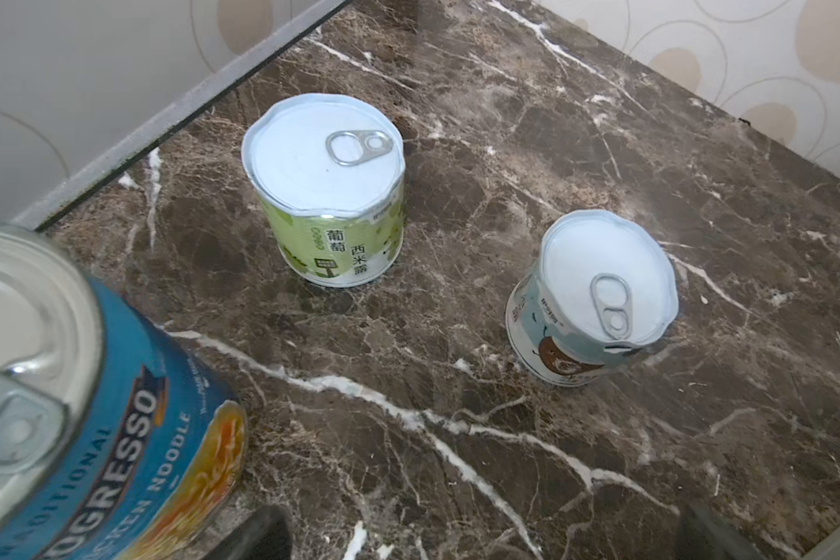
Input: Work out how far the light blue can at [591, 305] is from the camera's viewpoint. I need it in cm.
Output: Around 18.7 centimeters.
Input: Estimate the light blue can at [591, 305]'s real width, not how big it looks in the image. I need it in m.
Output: Around 0.068 meters.
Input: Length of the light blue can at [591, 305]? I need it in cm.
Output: Around 9.5 centimeters.
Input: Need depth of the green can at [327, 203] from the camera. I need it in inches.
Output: Around 7.1 inches.
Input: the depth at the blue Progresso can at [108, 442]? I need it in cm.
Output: Around 9.5 centimeters.
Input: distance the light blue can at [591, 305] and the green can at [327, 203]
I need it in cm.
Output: Around 13.3 centimeters.
